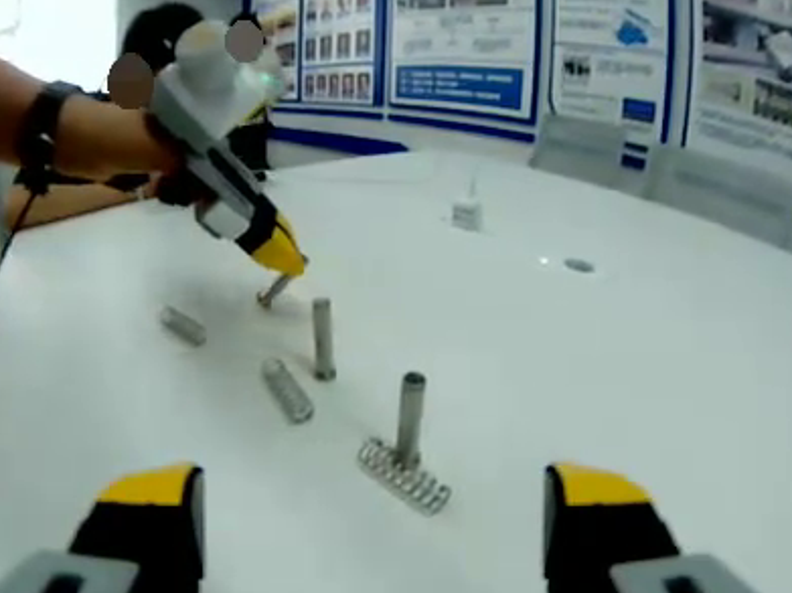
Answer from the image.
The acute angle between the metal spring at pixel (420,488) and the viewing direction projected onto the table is 46°.
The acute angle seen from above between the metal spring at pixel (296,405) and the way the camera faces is 40°.
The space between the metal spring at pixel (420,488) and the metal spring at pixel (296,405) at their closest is 1.6 in.
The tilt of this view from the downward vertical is 63°.
